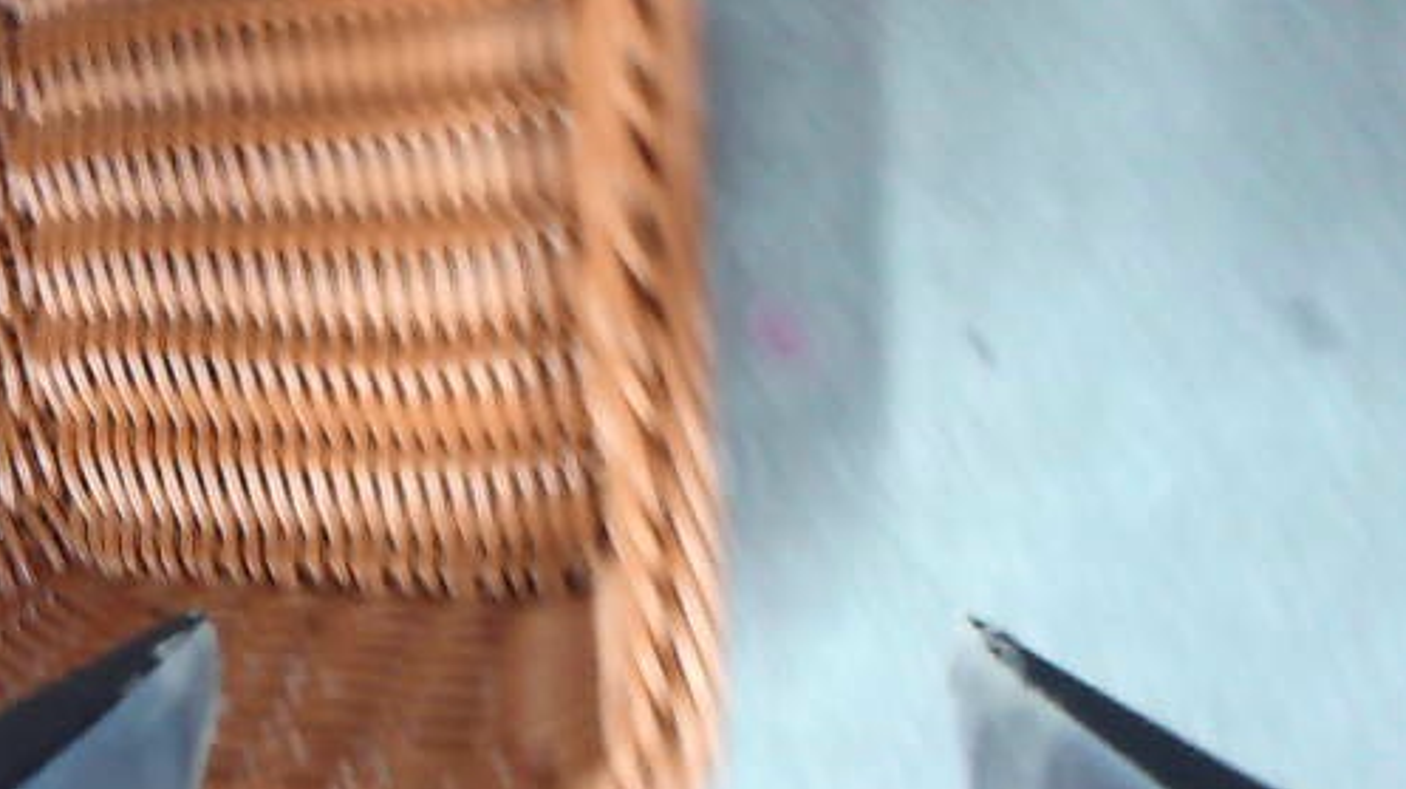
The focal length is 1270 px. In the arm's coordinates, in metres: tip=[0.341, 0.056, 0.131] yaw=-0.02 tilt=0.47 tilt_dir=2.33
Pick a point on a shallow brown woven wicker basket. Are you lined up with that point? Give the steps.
Shallow brown woven wicker basket: pixel (190, 108)
Where the gripper would land: (804, 515)
Error right in the picture ≈ -0.127 m
Error up in the picture ≈ 0.079 m
Picture right, in the arm's axes = (cos(yaw), sin(yaw)) = (cos(-0.02), sin(-0.02)) = (1.000, -0.020)
Picture up, in the arm's axes = (-sin(yaw), cos(yaw)) = (0.020, 1.000)
Move = error right × picture right + error up × picture up = -0.127 × (1.000, -0.020) + 0.079 × (0.020, 1.000) = (-0.125, 0.082) m
Goal = tip + move = (0.341, 0.056) + (-0.125, 0.082) = (0.216, 0.138) m
Distance to move = √((-0.125)² + 0.082²) = 0.149 m
Lined up (within 0.02 m)? 0.149 ≥ 0.02, so no
